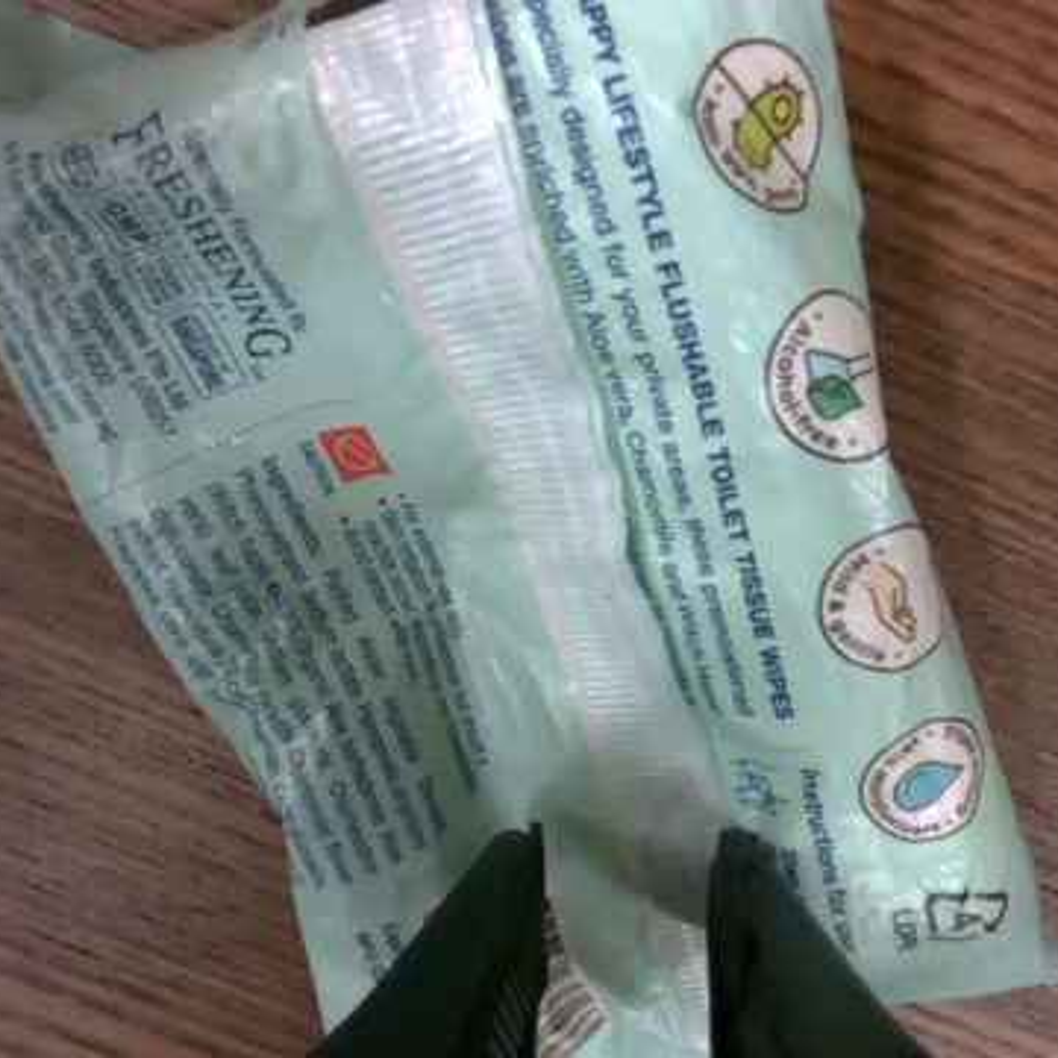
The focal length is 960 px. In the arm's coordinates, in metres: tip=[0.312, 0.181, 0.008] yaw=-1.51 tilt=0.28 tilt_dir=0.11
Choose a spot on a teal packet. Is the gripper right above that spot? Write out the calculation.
Teal packet: pixel (409, 265)
Where the gripper would land: (624, 853)
Gap right in the picture ~ -0.019 m
Gap up in the picture ~ 0.059 m
Picture right, in the arm's axes = (cos(yaw), sin(yaw)) = (cos(-1.51), sin(-1.51)) = (0.061, -0.998)
Picture up, in the arm's axes = (-sin(yaw), cos(yaw)) = (0.998, 0.061)
Move = gap right * picture right + gap up * picture up = -0.019 * (0.061, -0.998) + 0.059 * (0.998, 0.061) = (0.058, 0.023) m
Goal = tip + move = (0.312, 0.181) + (0.058, 0.023) = (0.370, 0.204) m
Distance to move = sqrt(0.058**2 + 0.023**2) = 0.062 m
Lined up (within 0.02 m)? 0.062 >= 0.02, so no
